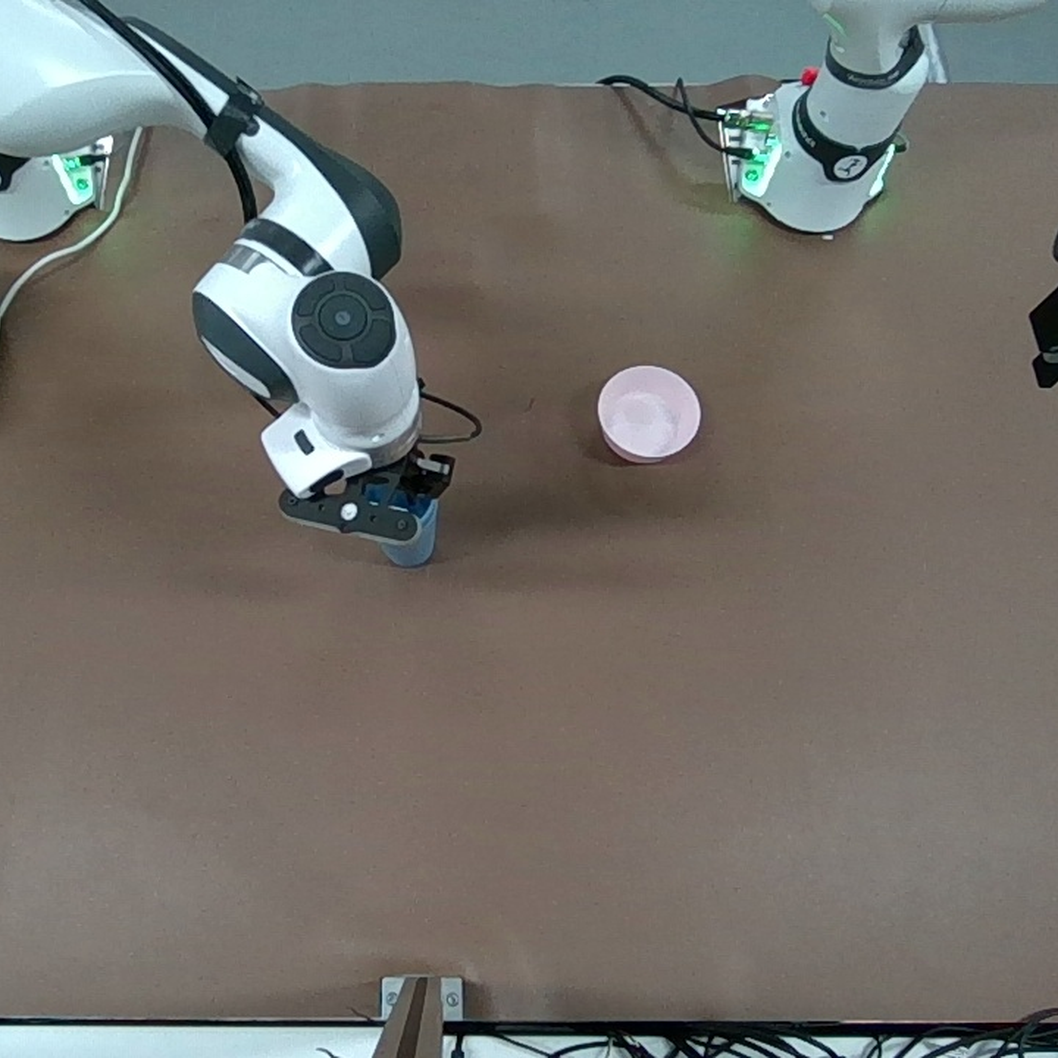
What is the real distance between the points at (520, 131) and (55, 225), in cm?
64.8
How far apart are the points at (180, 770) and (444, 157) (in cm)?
86.9
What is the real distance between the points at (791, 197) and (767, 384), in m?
0.258
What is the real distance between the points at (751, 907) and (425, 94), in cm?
111.0
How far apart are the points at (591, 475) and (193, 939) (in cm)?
67.6
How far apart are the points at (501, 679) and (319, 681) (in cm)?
20.3
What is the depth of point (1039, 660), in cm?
107.4
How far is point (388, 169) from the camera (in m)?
1.321
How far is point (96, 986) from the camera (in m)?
0.977
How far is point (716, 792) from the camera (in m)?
1.030
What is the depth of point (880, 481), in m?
1.156
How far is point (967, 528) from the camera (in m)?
1.131
